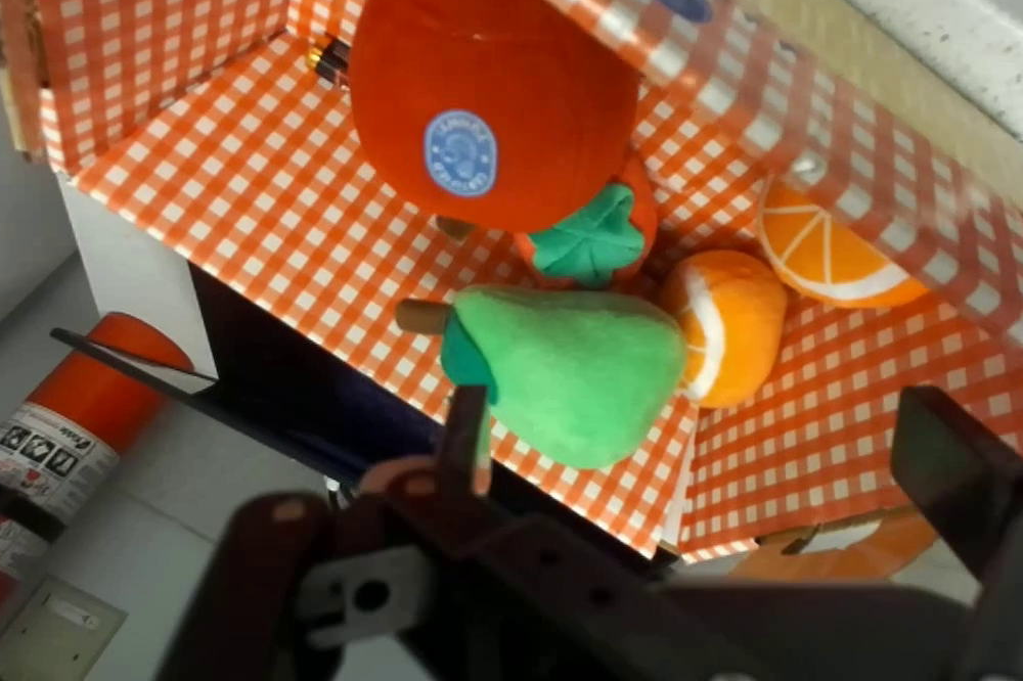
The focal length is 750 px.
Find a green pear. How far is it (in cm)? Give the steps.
Pixel: (572, 374)
Edge pixels: (441, 352), (674, 395)
Span in pixels = √((674 − 441)² + (395 − 352)²) = 237 px
Actual span ≈ 8.5 cm
Depth = focal length × actual span ÷ span in pixels = 750 × 8.5 ÷ 237 = 26.9 cm
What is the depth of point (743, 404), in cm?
31.8
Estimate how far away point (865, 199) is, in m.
0.139
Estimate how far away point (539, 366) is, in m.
0.252
